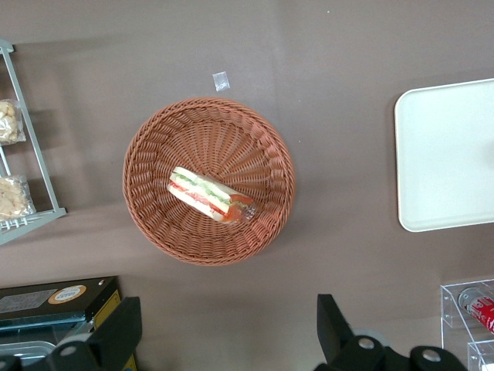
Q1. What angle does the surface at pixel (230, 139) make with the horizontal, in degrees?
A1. 1°.

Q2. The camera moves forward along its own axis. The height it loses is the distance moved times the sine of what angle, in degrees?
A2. 79°.

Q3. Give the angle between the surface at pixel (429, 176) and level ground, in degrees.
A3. 0°.

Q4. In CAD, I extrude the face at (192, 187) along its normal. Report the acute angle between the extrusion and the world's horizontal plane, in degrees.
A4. 48°.

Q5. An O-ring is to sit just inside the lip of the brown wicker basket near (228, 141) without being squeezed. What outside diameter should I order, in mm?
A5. 274mm.

